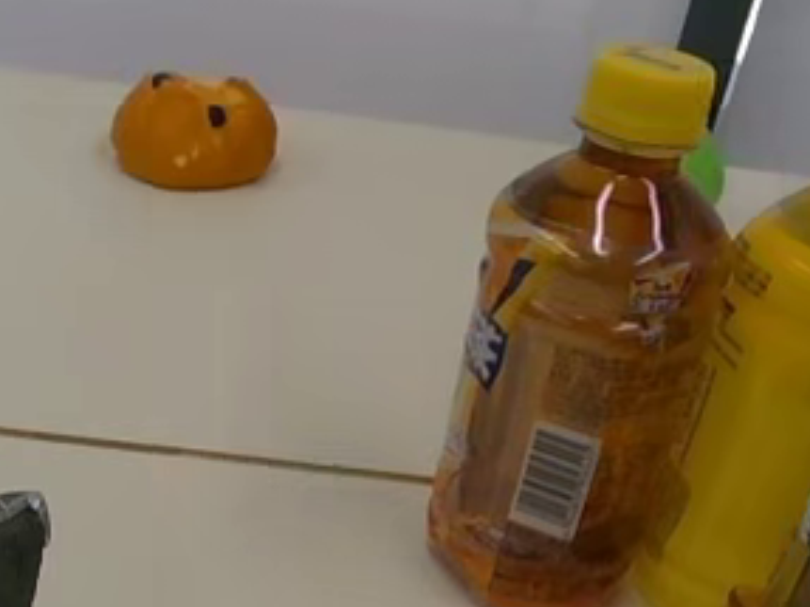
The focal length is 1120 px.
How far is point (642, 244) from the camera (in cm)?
25.9
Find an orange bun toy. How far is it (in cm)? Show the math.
Pixel: (184, 131)
Endpoints: (114, 129), (275, 129)
Span in the image = 275 - 114 = 161 px
Real span: about 8.1 cm
Distance = focal length * real span / span in the image = 1120 * 8.1 / 161 = 56.3 cm
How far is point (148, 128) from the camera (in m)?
0.547
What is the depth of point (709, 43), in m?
0.789
